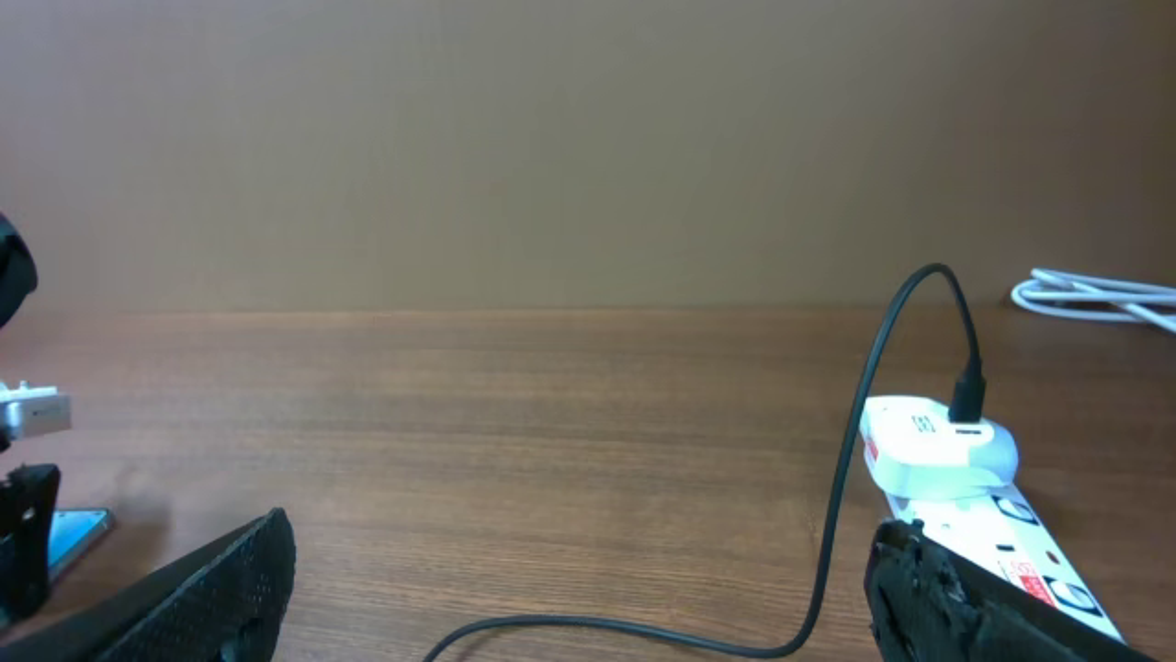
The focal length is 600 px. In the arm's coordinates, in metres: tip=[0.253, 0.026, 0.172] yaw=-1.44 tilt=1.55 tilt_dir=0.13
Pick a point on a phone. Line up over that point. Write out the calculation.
Phone: pixel (79, 526)
Spot straight below the gripper: below the picture
Offset right in the picture ~ -0.331 m
Offset up in the picture ~ 0.208 m
Picture right, in the arm's axes = (cos(yaw), sin(yaw)) = (cos(-1.44), sin(-1.44)) = (0.130, -0.991)
Picture up, in the arm's axes = (-sin(yaw), cos(yaw)) = (0.991, 0.130)
Move = offset right * picture right + offset up * picture up = -0.331 * (0.130, -0.991) + 0.208 * (0.991, 0.130) = (0.163, 0.355) m
Goal = tip + move = (0.253, 0.026) + (0.163, 0.355) = (0.416, 0.381) m
Distance to move = sqrt(0.163**2 + 0.355**2) = 0.391 m
Lined up already (within 0.02 m)? 0.391 >= 0.02, so no
